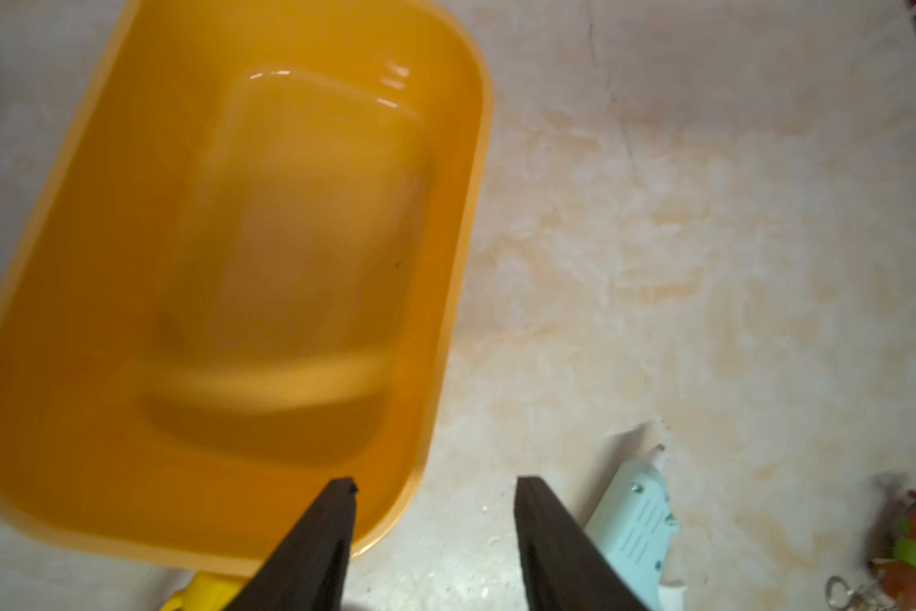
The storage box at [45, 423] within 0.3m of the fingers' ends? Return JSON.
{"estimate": true}
